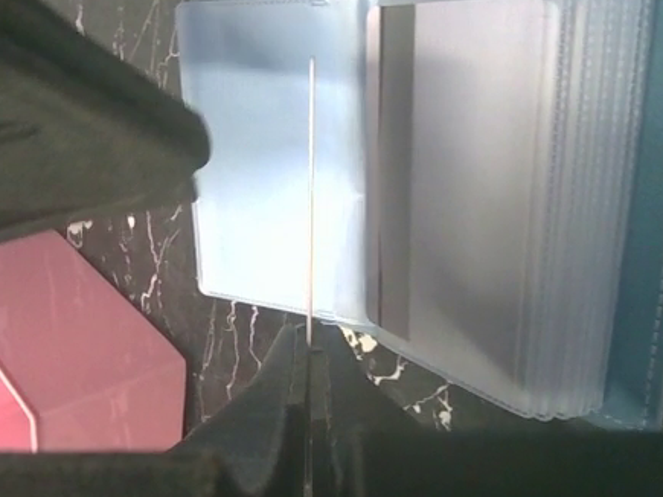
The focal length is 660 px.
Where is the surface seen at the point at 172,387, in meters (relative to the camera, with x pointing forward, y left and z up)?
(0.294, 0.071, -0.062)

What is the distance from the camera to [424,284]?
16.8 cm

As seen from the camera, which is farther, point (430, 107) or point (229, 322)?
point (229, 322)

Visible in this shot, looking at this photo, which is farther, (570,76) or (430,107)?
(430,107)

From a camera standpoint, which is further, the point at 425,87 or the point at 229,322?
the point at 229,322

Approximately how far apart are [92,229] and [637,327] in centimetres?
27.8

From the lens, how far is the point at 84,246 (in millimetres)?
353

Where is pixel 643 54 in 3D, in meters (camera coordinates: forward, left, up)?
(0.126, -0.059, 0.037)

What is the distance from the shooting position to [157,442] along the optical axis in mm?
301

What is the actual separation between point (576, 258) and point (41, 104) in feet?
0.374

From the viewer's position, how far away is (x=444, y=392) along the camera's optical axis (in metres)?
0.195

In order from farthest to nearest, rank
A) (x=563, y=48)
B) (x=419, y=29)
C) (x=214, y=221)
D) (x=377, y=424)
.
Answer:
(x=214, y=221) > (x=419, y=29) > (x=563, y=48) > (x=377, y=424)

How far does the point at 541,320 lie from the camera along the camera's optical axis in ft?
0.479

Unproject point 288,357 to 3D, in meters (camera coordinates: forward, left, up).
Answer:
(0.118, 0.008, -0.019)

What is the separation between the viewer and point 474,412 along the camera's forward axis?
0.620 feet

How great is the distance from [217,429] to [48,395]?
203 millimetres

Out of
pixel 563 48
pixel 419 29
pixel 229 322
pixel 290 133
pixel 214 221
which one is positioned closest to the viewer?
pixel 563 48

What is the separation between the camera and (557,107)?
0.131 meters

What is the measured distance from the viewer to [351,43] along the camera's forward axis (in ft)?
0.580

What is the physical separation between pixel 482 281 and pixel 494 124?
3.6 centimetres

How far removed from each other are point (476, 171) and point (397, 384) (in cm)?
8.5

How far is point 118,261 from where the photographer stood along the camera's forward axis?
0.329 m
